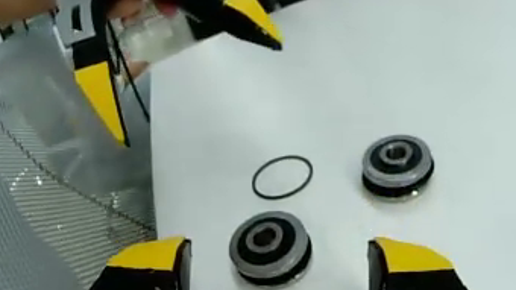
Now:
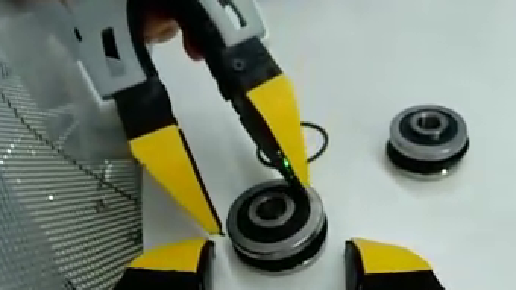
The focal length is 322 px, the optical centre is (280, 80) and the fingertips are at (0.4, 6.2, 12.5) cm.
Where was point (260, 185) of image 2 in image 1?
[254, 218]
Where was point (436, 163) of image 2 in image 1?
[405, 188]
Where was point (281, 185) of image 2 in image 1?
[271, 217]
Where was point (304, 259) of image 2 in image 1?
[295, 274]
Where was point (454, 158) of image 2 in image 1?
[421, 181]
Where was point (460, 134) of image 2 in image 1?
[425, 159]
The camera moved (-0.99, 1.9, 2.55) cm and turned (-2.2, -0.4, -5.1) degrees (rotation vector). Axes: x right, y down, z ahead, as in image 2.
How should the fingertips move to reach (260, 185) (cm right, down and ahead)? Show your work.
Same point in image 1: (254, 218)
Lens distortion: too large to triangulate
Estimated depth ≈ 14.1 cm
Right of the camera ≈ -0.9 cm
Down from the camera ≈ 4.8 cm
From the fingertips = (right, down, depth) - fingertips = (-0.9, 4.8, 14.1) - (0.4, 6.2, 12.5) = (-1.3, -1.4, 1.6) cm
Would the fingertips close on that exact spot? no
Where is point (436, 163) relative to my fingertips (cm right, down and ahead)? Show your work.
Same point in image 1: (405, 188)
Lens distortion: too large to triangulate
Estimated depth ≈ 13.7 cm
Right of the camera ≈ 7.4 cm
Down from the camera ≈ 3.9 cm
From the fingertips = (right, down, depth) - fingertips = (7.4, 3.9, 13.7) - (0.4, 6.2, 12.5) = (7.0, -2.3, 1.2) cm
Would the fingertips close on that exact spot? no
